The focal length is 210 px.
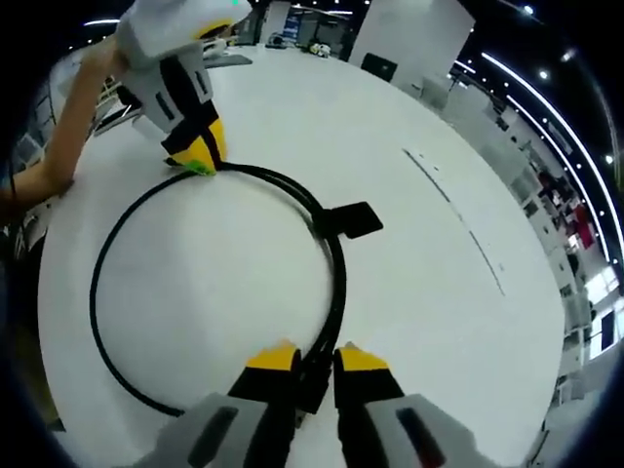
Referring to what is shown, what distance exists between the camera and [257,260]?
14.9cm

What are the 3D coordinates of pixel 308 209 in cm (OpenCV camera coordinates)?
(-0.5, -3.4, 17.8)

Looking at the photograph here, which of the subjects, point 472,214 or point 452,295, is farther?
point 472,214

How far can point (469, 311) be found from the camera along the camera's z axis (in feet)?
0.566

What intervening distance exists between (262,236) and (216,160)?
0.321ft

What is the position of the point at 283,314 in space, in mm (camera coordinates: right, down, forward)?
(-21, 46, 134)

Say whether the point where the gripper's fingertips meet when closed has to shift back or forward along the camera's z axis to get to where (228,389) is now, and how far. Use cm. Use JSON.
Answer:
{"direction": "back", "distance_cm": 2.8}

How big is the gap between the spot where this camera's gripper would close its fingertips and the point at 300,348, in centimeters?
2.3

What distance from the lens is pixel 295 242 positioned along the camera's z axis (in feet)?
0.541

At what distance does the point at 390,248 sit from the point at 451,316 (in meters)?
0.097

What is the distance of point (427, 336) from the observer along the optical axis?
0.148 metres

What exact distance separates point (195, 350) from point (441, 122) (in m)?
0.966

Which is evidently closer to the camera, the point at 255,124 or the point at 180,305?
the point at 180,305

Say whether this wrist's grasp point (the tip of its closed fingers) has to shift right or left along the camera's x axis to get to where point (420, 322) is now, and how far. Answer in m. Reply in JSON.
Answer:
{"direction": "right", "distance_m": 0.082}

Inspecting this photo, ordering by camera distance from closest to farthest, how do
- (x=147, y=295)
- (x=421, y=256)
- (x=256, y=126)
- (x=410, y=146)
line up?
(x=147, y=295) < (x=421, y=256) < (x=256, y=126) < (x=410, y=146)

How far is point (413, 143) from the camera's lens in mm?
342

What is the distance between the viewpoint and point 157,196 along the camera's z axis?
0.502 ft

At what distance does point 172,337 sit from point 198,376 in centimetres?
3.2

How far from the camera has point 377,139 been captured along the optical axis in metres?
0.299

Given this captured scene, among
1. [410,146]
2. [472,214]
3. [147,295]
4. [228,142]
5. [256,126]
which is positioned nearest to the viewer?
[147,295]

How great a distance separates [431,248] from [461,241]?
74mm

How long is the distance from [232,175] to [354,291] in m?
0.159

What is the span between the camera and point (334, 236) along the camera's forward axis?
0.166 metres

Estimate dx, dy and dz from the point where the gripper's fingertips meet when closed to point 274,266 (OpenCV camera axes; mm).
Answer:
(-41, -41, 22)

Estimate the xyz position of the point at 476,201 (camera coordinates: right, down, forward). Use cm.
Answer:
(32.1, -9.2, 30.6)

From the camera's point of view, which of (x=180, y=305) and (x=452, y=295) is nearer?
(x=180, y=305)

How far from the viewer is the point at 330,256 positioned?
0.165 metres
